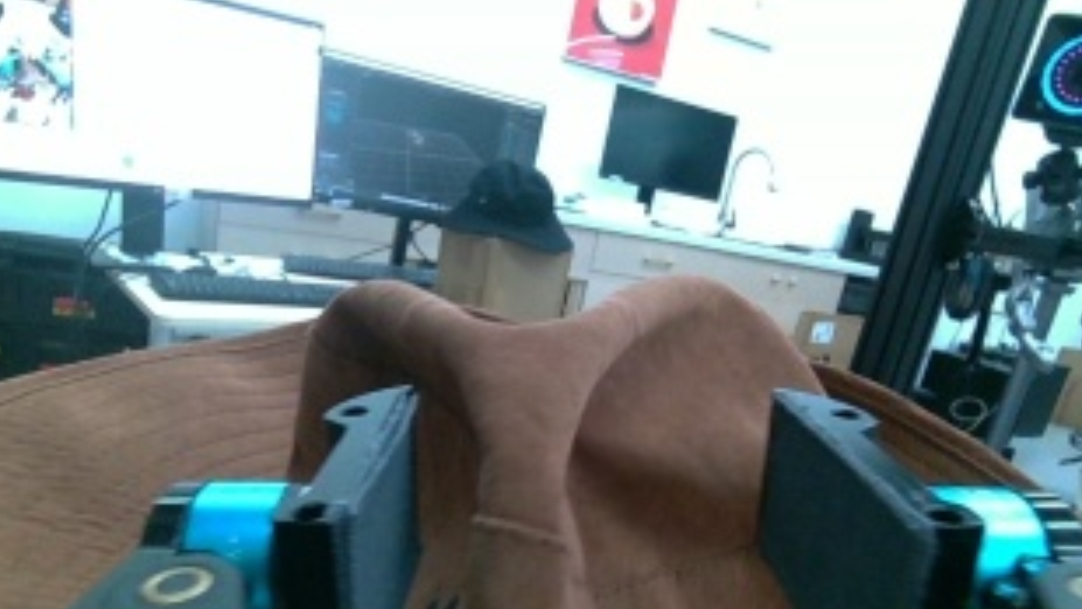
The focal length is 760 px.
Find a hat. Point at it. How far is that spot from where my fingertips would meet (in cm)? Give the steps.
Where the fingertips would meet: at (583, 467), depth ≈ 11.4 cm
Hat: at (505, 211), depth ≈ 153.4 cm
Forward = object depth - fingertip depth = 153.4 - 11.4 = 142.0 cm
Right of the fingertips ≈ -3.5 cm
Down from the fingertips ≈ -42.2 cm
Straight-line distance = √(forward² + right² + down²) = √(142.0² + (-3.5)² + (-42.2)²) = 148.2 cm
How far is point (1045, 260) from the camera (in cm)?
104.2
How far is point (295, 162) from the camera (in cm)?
157.1
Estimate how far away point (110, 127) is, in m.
1.366
